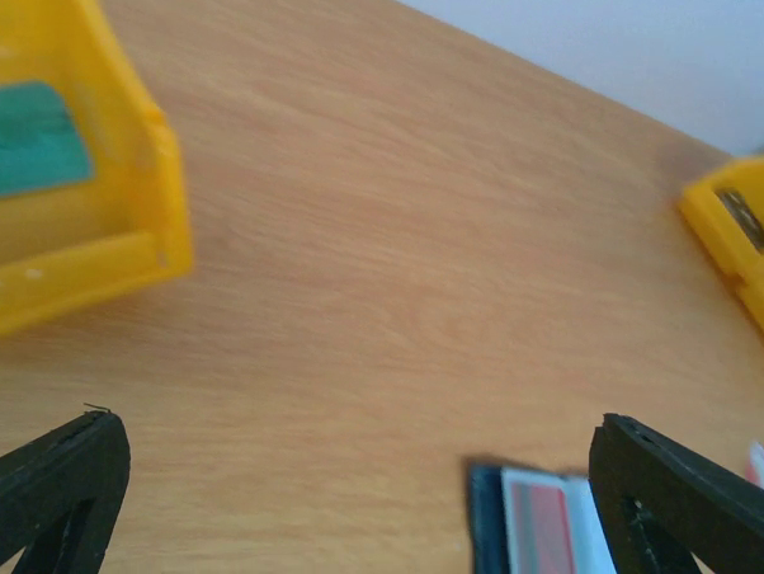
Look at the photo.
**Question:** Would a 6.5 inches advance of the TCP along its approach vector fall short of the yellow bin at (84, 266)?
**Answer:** no

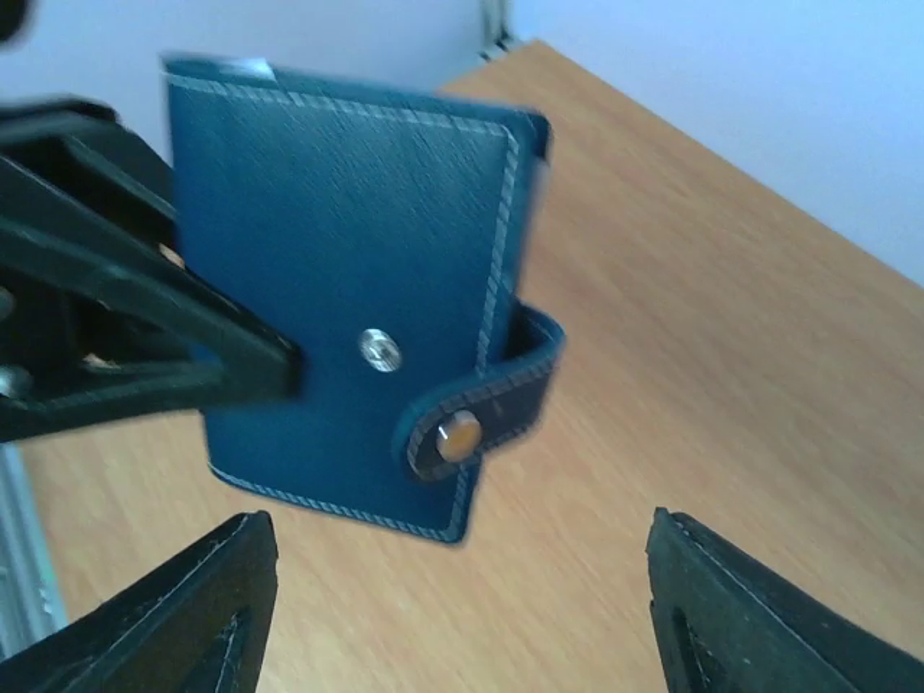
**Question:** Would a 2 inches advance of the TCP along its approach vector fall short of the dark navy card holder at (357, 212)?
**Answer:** no

